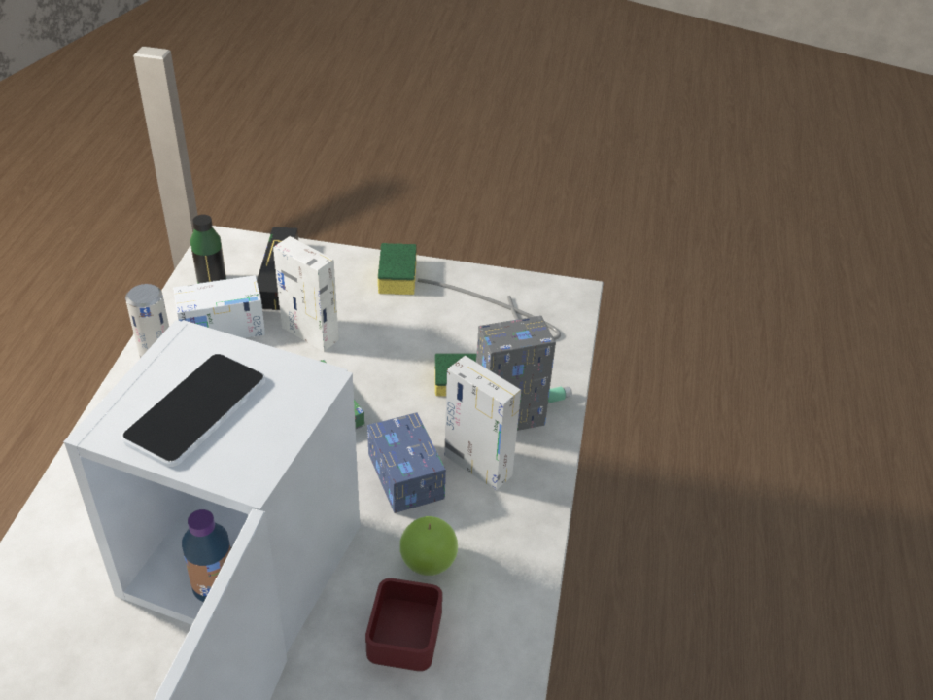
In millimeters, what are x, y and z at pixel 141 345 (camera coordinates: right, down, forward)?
(-491, -7, 1566)

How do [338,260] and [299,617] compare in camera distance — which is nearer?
[299,617]

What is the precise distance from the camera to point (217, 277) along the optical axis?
1728 millimetres

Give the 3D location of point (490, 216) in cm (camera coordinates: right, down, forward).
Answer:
(7.3, -40.8, 316.6)

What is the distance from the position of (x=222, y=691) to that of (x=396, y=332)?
0.77m

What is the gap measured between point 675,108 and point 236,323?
248.1 centimetres

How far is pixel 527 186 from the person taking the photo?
329.6 centimetres

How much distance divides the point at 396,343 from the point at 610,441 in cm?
97.4

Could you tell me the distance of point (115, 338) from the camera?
106.15 inches

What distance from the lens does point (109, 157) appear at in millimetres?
3323

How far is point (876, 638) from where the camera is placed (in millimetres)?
2121

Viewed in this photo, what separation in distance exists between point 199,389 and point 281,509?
0.562 ft

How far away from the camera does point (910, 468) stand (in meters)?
2.47

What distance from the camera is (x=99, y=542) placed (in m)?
1.22

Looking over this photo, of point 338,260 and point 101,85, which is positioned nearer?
point 338,260

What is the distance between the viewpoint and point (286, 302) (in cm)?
163.6
